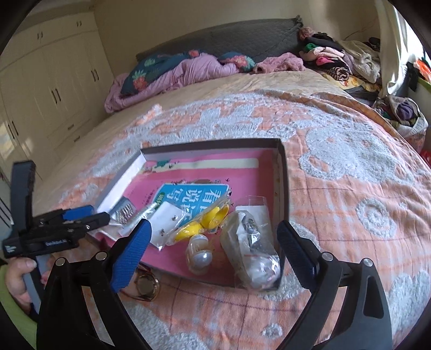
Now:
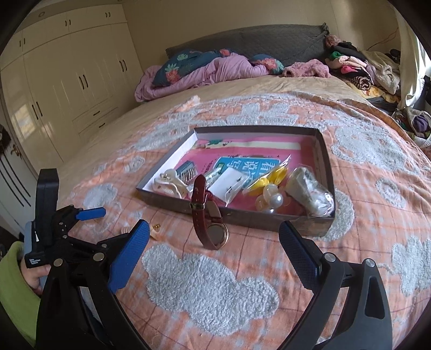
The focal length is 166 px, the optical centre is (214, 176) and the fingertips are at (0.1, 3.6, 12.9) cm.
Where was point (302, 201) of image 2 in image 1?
[234, 265]
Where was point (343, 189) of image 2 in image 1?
[310, 224]
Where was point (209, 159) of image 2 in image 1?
[151, 188]
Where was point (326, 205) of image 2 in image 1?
[265, 274]
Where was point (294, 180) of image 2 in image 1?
[226, 233]
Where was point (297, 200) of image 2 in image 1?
[230, 261]
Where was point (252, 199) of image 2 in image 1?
[183, 247]
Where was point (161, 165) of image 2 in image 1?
[104, 198]
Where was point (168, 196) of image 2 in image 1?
[104, 239]
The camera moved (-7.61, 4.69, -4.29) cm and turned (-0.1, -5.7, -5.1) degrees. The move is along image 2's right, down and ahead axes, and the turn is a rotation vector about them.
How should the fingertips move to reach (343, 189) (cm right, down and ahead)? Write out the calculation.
Same point in image 1: (310, 224)
Lens distortion: too large to triangulate
Estimated depth ≈ 19.7 cm
Right of the camera ≈ 20.0 cm
Down from the camera ≈ 1.9 cm
Offset = (right, down, depth) − fingertips = (20.0, 1.9, 19.7) − (0.1, 3.6, 12.9) = (19.9, -1.7, 6.8) cm
Between the fingers? no
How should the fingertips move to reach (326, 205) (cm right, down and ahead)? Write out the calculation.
Same point in image 1: (265, 274)
Lens distortion: too large to triangulate
Estimated depth ≈ 14.4 cm
Right of the camera ≈ 11.8 cm
Down from the camera ≈ 3.0 cm
Offset = (right, down, depth) − fingertips = (11.8, 3.0, 14.4) − (0.1, 3.6, 12.9) = (11.7, -0.6, 1.5) cm
Between the fingers? no
